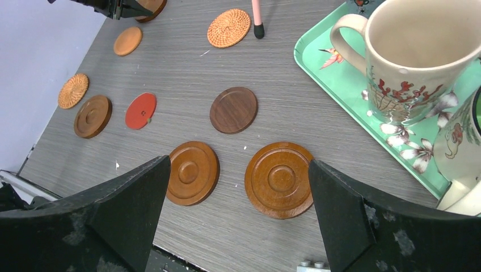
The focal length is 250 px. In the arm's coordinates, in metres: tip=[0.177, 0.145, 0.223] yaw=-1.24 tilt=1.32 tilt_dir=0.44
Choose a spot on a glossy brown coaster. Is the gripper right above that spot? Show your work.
Glossy brown coaster: at (276, 178)
Where the gripper would land: (301, 208)
Gap right in the picture ≈ -0.033 m
Gap up in the picture ≈ 0.043 m
Picture right, in the arm's axes = (cos(yaw), sin(yaw)) = (cos(-1.24), sin(-1.24)) = (0.325, -0.946)
Picture up, in the arm's axes = (-sin(yaw), cos(yaw)) = (0.946, 0.325)
Move = gap right × picture right + gap up × picture up = -0.033 × (0.325, -0.946) + 0.043 × (0.946, 0.325) = (0.030, 0.045) m
Goal = tip + move = (0.177, 0.145) + (0.030, 0.045) = (0.207, 0.190) m
Distance to move = √(0.030² + 0.045²) = 0.054 m
Lined up (within 0.02 m)? 0.054 ≥ 0.02, so no
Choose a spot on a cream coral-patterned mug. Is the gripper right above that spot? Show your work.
Cream coral-patterned mug: at (421, 34)
Where the gripper would land: (301, 208)
Gap right in the picture ≈ 0.160 m
Gap up in the picture ≈ 0.160 m
Picture right, in the arm's axes = (cos(yaw), sin(yaw)) = (cos(-1.24), sin(-1.24)) = (0.325, -0.946)
Picture up, in the arm's axes = (-sin(yaw), cos(yaw)) = (0.946, 0.325)
Move = gap right × picture right + gap up × picture up = 0.160 × (0.325, -0.946) + 0.160 × (0.946, 0.325) = (0.203, -0.099) m
Goal = tip + move = (0.177, 0.145) + (0.203, -0.099) = (0.380, 0.046) m
Distance to move = √(0.203² + (-0.099)²) = 0.226 m
Lined up (within 0.02 m)? 0.226 ≥ 0.02, so no
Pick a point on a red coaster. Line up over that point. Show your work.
Red coaster: at (140, 110)
Where the gripper would land: (301, 208)
Gap right in the picture ≈ -0.318 m
Gap up in the picture ≈ 0.219 m
Picture right, in the arm's axes = (cos(yaw), sin(yaw)) = (cos(-1.24), sin(-1.24)) = (0.325, -0.946)
Picture up, in the arm's axes = (-sin(yaw), cos(yaw)) = (0.946, 0.325)
Move = gap right × picture right + gap up × picture up = -0.318 × (0.325, -0.946) + 0.219 × (0.946, 0.325) = (0.104, 0.372) m
Goal = tip + move = (0.177, 0.145) + (0.104, 0.372) = (0.281, 0.517) m
Distance to move = √(0.104² + 0.372²) = 0.386 m
Lined up before the move (within 0.02 m)? 0.386 ≥ 0.02, so no
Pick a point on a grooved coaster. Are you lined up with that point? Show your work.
Grooved coaster: at (232, 114)
Where the gripper would land: (301, 208)
Gap right in the picture ≈ -0.102 m
Gap up in the picture ≈ 0.162 m
Picture right, in the arm's axes = (cos(yaw), sin(yaw)) = (cos(-1.24), sin(-1.24)) = (0.325, -0.946)
Picture up, in the arm's axes = (-sin(yaw), cos(yaw)) = (0.946, 0.325)
Move = gap right × picture right + gap up × picture up = -0.102 × (0.325, -0.946) + 0.162 × (0.946, 0.325) = (0.120, 0.149) m
Goal = tip + move = (0.177, 0.145) + (0.120, 0.149) = (0.297, 0.294) m
Distance to move = √(0.120² + 0.149²) = 0.191 m
Lined up (within 0.02 m)? 0.191 ≥ 0.02, so no
